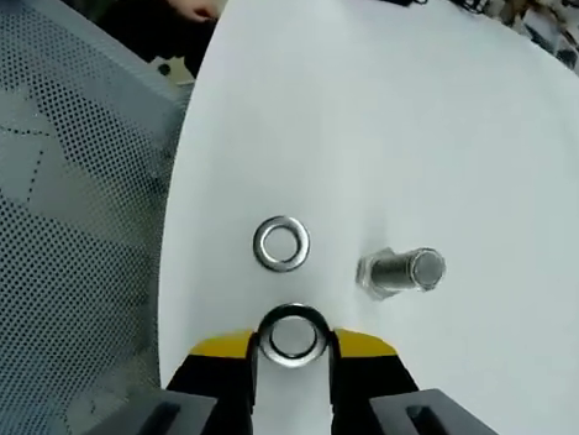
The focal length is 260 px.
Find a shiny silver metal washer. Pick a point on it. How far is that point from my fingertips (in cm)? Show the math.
Where the fingertips would meet: at (305, 323), depth ≈ 12.8 cm
Shiny silver metal washer: at (290, 224), depth ≈ 17.5 cm
Forward = object depth - fingertip depth = 17.5 - 12.8 = 4.7 cm
Right of the fingertips ≈ -0.6 cm
Down from the fingertips ≈ -5.0 cm
Distance = √(forward² + right² + down²) = √(4.7² + (-0.6)² + (-5.0)²) = 6.9 cm
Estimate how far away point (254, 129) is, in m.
0.193
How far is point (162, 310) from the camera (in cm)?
16.3
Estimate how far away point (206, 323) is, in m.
0.161
